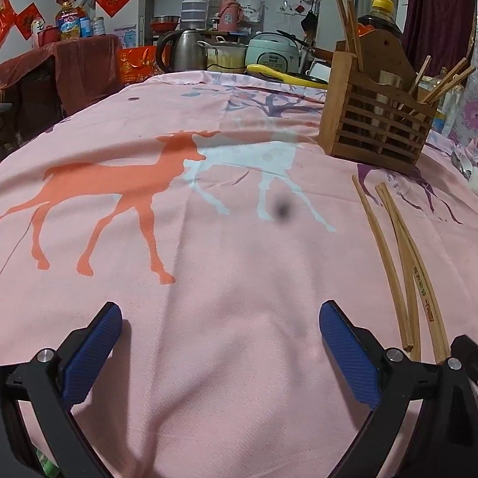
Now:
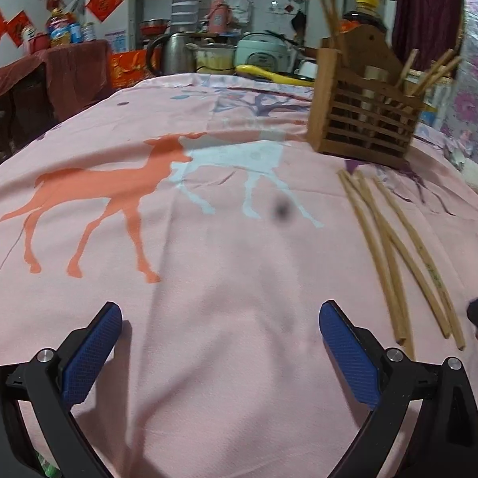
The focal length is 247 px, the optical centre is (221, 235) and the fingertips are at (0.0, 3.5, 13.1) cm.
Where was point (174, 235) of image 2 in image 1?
[188, 235]
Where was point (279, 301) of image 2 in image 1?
[293, 306]
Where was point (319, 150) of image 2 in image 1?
[331, 154]
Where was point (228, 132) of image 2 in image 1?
[240, 132]
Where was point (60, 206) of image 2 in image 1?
[69, 201]
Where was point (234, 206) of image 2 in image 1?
[247, 208]
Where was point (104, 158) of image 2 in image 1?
[114, 153]
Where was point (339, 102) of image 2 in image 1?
[353, 106]
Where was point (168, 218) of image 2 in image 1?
[181, 217]
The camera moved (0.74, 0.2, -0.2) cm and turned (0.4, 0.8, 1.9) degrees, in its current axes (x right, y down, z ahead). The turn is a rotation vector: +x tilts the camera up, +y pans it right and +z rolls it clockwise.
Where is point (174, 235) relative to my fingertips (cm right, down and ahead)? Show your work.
In image 1: (188, 235)
Lens distortion: small
Corrected for the turn = (188, 235) rotated by (-0.4, -0.8, -1.9) degrees = (185, 238)
Parallax in x = 185 - 174 = 11 px
Pixels from centre = 185 - 221 = -36 px
Depth = (focal length * move right - pixels from centre * move ahead) / parallax = (247 * 0.74 - (-36) * (-0.2)) / 11 = (182.78 - 7.2) / 11 = 175.58 / 11 = 16.0 cm
Right of the camera = (x - centre x) * depth / focal length = (174 - 221) * 16.0 / 247 = -3.0 cm
Down from the camera = (y - centre y) * depth / focal length = (235 - 235) * 16.0 / 247 = 0.0 cm
From the fingertips = (right, down, depth) - fingertips = (-3.0, 0.0, 16.0) - (0.0, 3.5, 13.1) = (-3.0, -3.5, 2.9) cm
Would closing now pinch that exact spot? no
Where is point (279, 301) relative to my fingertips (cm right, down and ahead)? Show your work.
In image 1: (293, 306)
Lens distortion: too large to triangulate
Depth by eye ≈ 13.2 cm
Right of the camera ≈ 3.3 cm
Down from the camera ≈ 3.7 cm
From the fingertips = (right, down, depth) - fingertips = (3.3, 3.7, 13.2) - (0.0, 3.5, 13.1) = (3.3, 0.2, 0.1) cm
Would closing now pinch that exact spot? maybe
